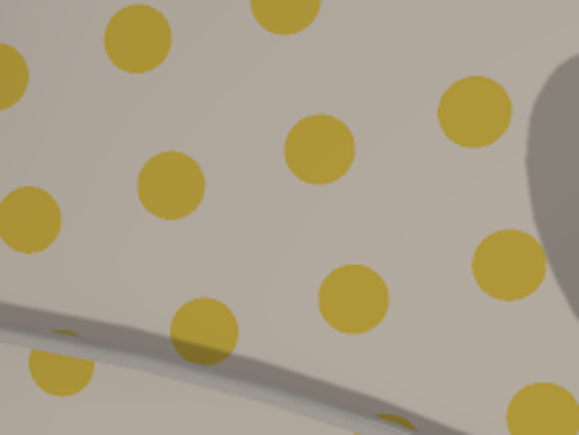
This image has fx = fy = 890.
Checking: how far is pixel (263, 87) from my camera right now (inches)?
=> 7.1
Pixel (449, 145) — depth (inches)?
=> 7.1
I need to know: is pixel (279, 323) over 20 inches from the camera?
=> Nope
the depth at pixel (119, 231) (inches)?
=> 7.1
